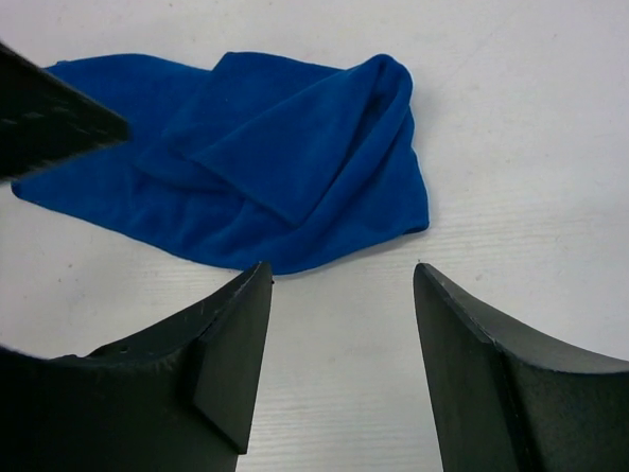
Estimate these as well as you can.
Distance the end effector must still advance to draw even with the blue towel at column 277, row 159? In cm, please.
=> 14.8 centimeters.
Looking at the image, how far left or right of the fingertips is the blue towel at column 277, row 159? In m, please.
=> 0.049 meters left, approximately.
